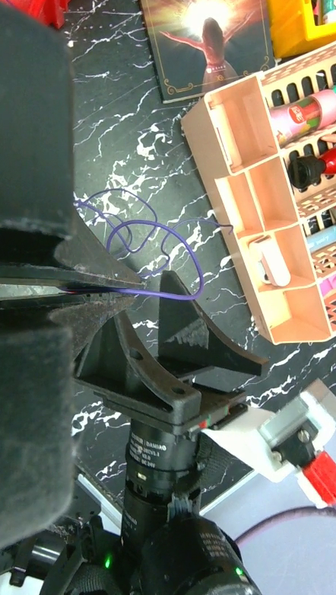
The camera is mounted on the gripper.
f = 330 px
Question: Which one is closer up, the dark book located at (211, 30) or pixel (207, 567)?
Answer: Pixel (207, 567), it seems.

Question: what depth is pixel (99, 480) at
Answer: Maybe 50.1 cm.

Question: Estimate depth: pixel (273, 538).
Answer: Depth: 50.6 cm.

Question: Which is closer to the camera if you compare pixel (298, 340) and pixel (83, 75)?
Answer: Pixel (83, 75) is closer.

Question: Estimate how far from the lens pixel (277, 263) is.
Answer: That's 41.4 cm.

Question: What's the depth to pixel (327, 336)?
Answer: It's 43.1 cm away.

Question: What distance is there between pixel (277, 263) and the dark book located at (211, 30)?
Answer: It's about 28.6 cm.

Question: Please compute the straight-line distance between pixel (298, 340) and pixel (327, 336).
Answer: Approximately 3.8 cm.

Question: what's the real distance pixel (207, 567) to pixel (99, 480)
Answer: Close to 38.1 cm.

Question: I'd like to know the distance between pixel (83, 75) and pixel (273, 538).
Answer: Roughly 69.0 cm.

